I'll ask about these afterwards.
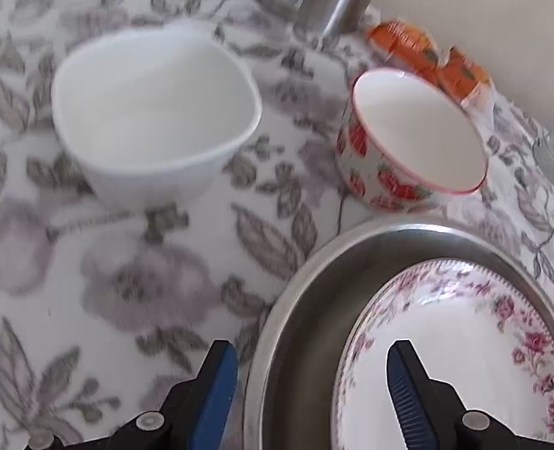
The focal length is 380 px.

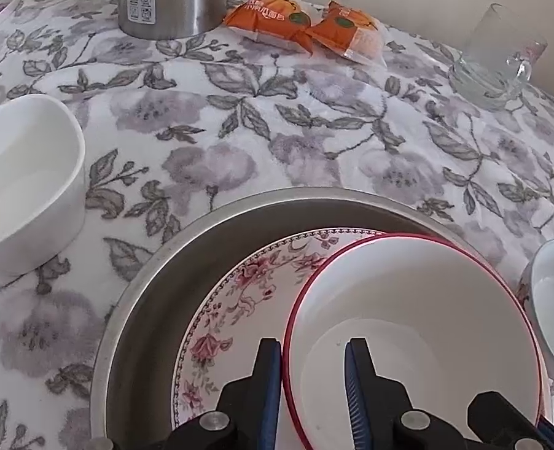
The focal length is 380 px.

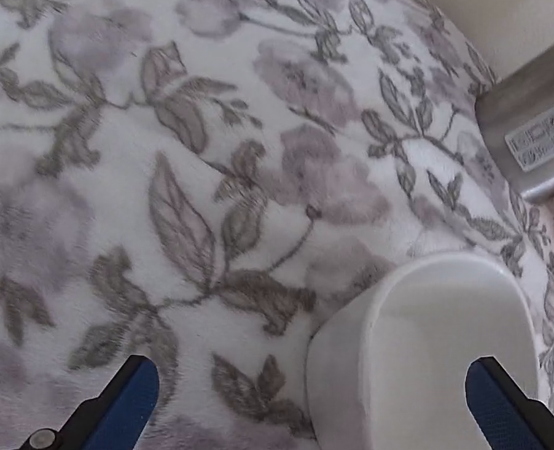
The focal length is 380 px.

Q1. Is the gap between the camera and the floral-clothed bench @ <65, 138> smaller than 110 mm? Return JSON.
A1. {"result": false}

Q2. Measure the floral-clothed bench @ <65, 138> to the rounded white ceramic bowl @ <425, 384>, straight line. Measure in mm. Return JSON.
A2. {"result_mm": 220}

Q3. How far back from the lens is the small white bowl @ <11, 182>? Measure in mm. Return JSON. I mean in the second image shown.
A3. {"result_mm": 235}

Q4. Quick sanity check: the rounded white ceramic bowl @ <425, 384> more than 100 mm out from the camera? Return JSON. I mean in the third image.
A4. {"result": true}

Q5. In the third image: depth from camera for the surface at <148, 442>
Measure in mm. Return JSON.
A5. {"result_mm": 123}

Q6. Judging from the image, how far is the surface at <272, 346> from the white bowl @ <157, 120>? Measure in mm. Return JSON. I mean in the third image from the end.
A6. {"result_mm": 182}

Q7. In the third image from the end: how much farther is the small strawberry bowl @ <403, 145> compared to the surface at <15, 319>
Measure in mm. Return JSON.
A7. {"result_mm": 143}

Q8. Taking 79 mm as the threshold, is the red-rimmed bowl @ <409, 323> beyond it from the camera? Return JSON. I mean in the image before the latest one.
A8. {"result": true}

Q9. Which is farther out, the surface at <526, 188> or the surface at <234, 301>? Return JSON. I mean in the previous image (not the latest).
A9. {"result": "surface at <526, 188>"}

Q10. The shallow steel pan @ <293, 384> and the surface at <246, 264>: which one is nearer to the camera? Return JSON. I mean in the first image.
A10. {"result": "shallow steel pan @ <293, 384>"}

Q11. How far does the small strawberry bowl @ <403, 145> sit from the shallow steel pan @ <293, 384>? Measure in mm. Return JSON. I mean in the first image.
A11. {"result_mm": 235}

